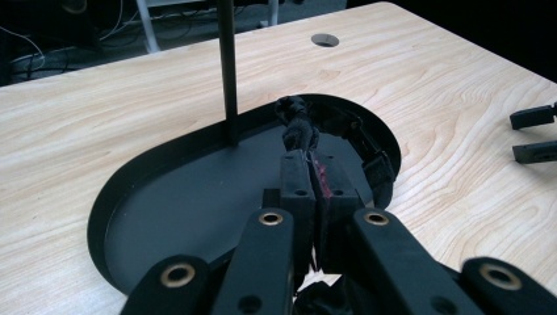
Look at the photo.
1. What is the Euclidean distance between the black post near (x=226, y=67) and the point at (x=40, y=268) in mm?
Close to 217 millimeters.
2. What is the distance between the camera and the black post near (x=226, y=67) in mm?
237 millimeters from the camera.
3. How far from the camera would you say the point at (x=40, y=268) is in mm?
I'd say 221 millimeters.
